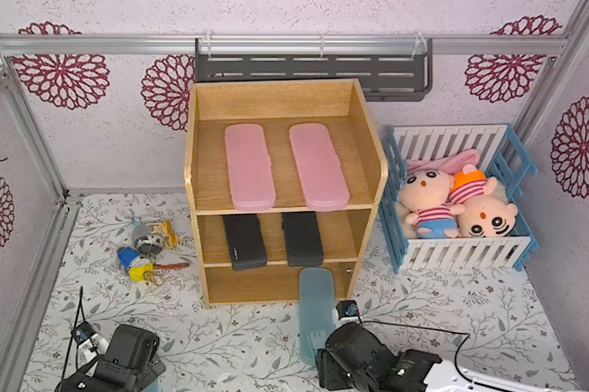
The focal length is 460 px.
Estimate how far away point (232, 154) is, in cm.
83.3
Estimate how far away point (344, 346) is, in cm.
66.2
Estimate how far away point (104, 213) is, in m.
1.198
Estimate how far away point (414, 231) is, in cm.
104.9
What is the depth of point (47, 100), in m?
1.066
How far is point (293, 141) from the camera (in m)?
0.856
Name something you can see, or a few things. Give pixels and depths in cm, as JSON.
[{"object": "black pencil case", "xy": [304, 225], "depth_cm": 92.5}, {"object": "orange striped plush toy", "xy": [481, 210], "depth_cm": 101.0}, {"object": "blue yellow keychain toy", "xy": [140, 268], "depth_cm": 102.8}, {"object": "grey plush keychain toy", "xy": [147, 243], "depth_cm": 105.5}, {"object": "pink plush pig toy", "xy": [425, 188], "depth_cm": 103.5}, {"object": "blue white toy crate", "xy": [506, 157], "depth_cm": 115.4}]
